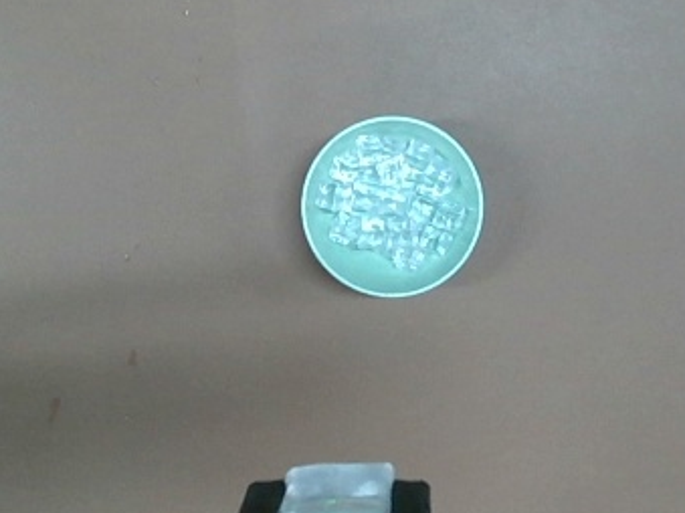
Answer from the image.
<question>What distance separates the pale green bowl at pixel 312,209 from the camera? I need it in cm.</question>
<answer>59</answer>
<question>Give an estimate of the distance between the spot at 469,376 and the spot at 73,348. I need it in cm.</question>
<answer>33</answer>
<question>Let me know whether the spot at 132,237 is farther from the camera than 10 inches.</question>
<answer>yep</answer>
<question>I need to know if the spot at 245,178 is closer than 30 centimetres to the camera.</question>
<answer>nope</answer>
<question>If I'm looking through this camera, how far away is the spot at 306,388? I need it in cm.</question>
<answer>65</answer>
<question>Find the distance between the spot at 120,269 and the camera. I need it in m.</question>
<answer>0.65</answer>
